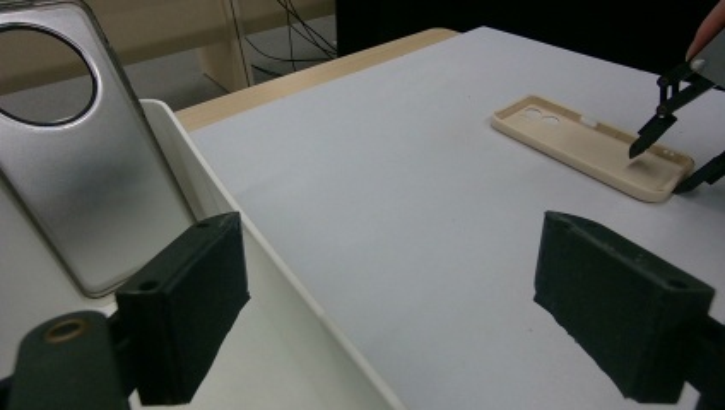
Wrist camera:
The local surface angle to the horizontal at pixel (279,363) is 4°.
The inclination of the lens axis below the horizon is 42°.
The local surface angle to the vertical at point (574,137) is 90°.
